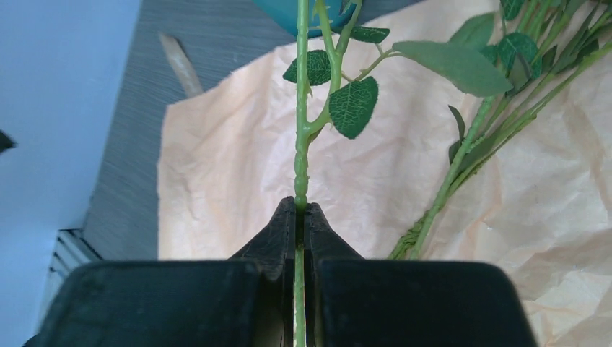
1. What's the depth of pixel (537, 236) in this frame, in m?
About 0.19 m.
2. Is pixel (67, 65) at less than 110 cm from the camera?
Yes
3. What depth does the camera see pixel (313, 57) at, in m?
It's roughly 0.13 m from the lens.
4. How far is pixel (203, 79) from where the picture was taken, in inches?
Depth: 15 in.
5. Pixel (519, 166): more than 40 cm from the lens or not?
No
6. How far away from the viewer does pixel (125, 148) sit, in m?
Close to 0.47 m.
